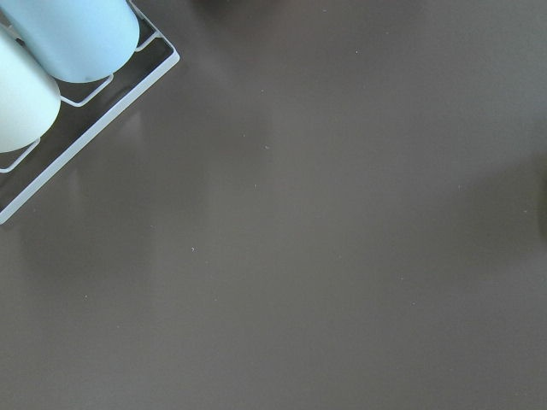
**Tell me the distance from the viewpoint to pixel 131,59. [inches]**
14.0 inches

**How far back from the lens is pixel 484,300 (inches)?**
13.1 inches

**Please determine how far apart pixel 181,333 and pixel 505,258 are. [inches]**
11.1 inches

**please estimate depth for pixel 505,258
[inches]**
13.2 inches

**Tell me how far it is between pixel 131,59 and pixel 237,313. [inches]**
9.6 inches

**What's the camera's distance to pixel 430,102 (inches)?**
13.7 inches

